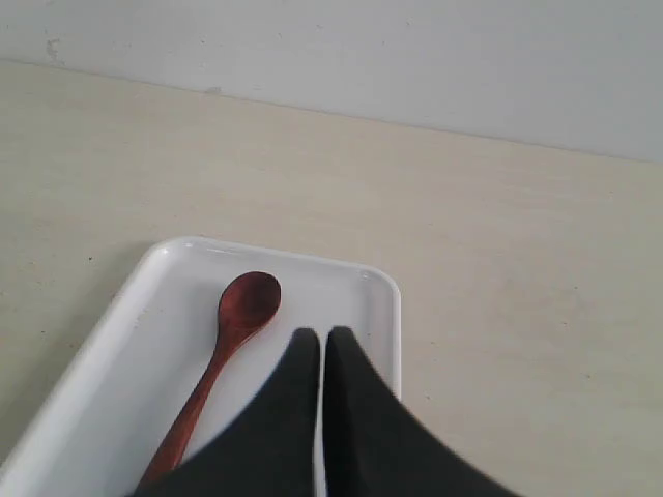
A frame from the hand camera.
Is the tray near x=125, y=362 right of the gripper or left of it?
The tray near x=125, y=362? left.

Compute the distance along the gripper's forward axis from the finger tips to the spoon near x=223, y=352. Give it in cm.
19.1 cm from the fingertips.

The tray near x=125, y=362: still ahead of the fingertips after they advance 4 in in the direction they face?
yes

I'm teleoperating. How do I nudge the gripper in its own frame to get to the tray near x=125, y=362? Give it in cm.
Using the gripper's own axes, the move from the fingertips to the tray near x=125, y=362 is 13.0 cm to the left, 12.8 cm down and 18.3 cm forward.

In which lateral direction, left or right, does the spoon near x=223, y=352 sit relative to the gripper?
I'm going with left.

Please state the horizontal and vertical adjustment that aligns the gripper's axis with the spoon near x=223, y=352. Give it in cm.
It's 6.9 cm to the left and 12.6 cm down in the gripper's frame.

